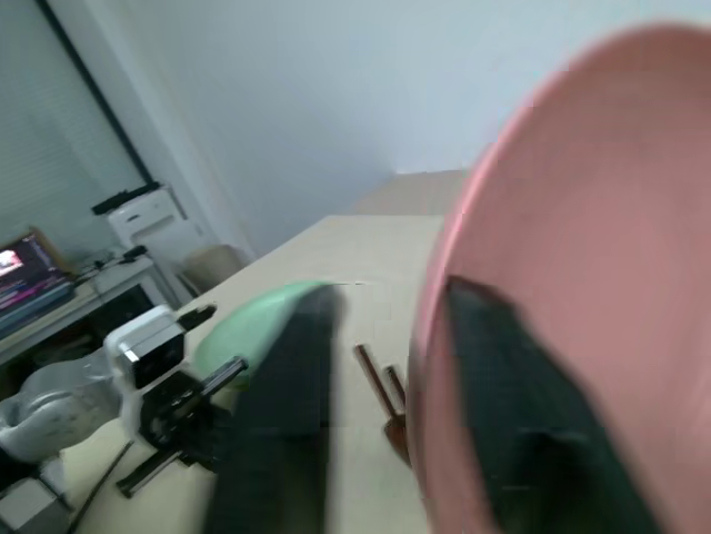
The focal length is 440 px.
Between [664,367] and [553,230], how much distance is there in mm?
73

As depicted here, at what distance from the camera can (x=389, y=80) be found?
86.0cm

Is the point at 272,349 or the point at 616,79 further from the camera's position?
the point at 616,79

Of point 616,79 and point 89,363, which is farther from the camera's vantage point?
point 89,363

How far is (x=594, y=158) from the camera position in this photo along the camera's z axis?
125 mm

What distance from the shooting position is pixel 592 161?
125mm

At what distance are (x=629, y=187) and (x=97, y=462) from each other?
21.72 inches

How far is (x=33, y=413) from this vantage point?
0.34 metres

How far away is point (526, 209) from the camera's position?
0.373ft

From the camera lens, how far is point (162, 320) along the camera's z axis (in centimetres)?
30.9

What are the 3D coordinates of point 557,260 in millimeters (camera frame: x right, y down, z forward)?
(60, -2, 126)

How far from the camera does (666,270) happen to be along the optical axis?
146 millimetres

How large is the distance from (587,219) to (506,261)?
0.121 ft

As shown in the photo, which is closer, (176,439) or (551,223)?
(551,223)

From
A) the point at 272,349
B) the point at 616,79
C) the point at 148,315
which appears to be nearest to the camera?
the point at 272,349

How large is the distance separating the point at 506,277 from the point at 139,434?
0.31 metres

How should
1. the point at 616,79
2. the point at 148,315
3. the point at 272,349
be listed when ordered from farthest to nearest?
the point at 148,315, the point at 616,79, the point at 272,349

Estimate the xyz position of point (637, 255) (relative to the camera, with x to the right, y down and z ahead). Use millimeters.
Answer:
(93, -4, 140)

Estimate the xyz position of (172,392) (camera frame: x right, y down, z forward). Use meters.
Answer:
(-0.134, 0.095, 0.330)

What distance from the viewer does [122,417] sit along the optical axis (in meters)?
0.33

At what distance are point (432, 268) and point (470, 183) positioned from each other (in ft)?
0.07

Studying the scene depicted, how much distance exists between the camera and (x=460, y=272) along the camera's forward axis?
9.7cm

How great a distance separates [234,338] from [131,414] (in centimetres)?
24.7
